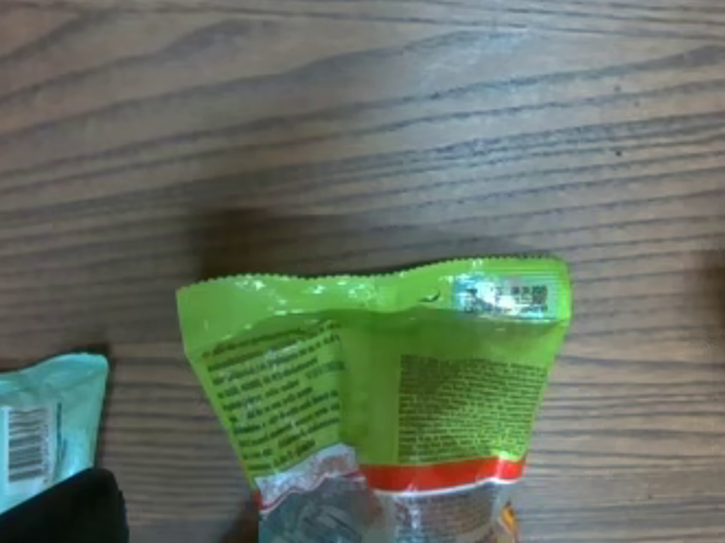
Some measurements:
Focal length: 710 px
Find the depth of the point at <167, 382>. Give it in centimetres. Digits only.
28.7
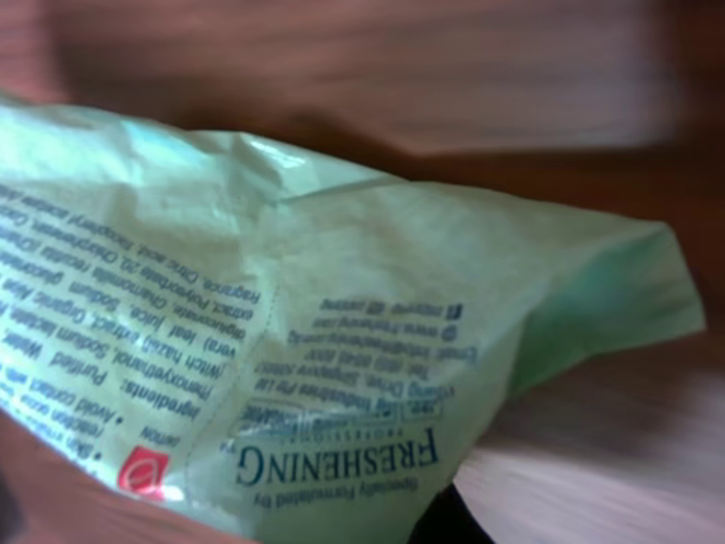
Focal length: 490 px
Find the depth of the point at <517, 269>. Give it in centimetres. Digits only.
6.7
